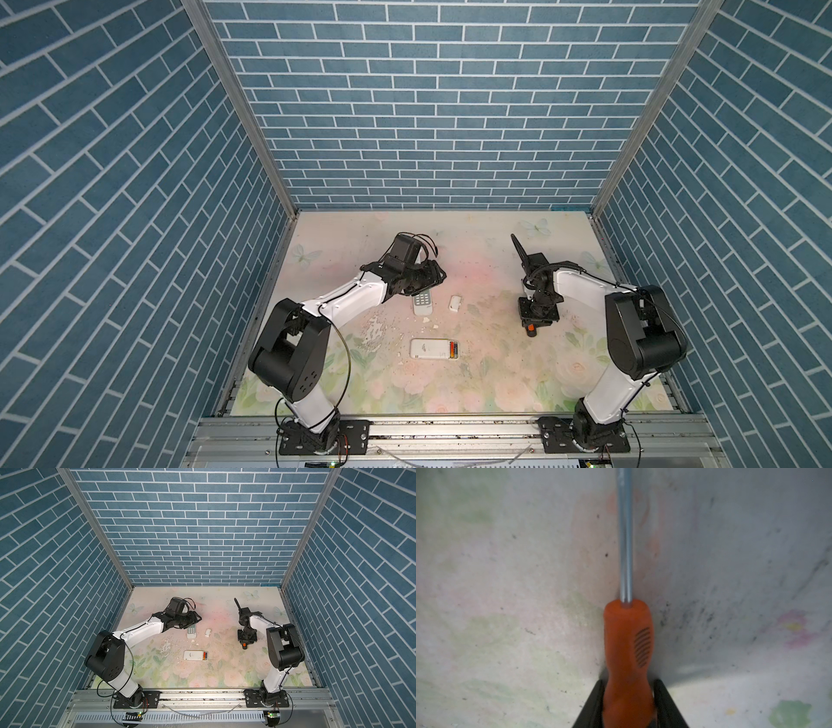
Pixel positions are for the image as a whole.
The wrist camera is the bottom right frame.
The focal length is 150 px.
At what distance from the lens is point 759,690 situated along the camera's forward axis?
9.6 centimetres

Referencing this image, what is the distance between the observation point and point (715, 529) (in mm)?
56

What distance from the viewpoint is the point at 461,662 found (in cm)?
9.1

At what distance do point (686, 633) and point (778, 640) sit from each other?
0.050m

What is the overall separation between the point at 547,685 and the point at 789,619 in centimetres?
14.3

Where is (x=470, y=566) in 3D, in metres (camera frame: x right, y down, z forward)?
(-0.069, -0.016, 0.064)

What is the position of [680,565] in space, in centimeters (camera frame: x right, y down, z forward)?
(2.2, -1.5, 6.2)

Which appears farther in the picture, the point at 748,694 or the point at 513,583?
the point at 748,694

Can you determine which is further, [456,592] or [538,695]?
[538,695]

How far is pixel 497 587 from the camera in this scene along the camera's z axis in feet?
0.225

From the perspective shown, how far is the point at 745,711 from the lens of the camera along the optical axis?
10.7cm

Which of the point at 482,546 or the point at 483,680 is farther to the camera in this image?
the point at 483,680

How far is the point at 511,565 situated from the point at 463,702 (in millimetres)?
122

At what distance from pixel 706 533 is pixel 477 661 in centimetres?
14.0

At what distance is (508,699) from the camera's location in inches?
4.23

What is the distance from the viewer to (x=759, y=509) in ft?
0.173

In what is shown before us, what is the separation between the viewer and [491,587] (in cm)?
6.9
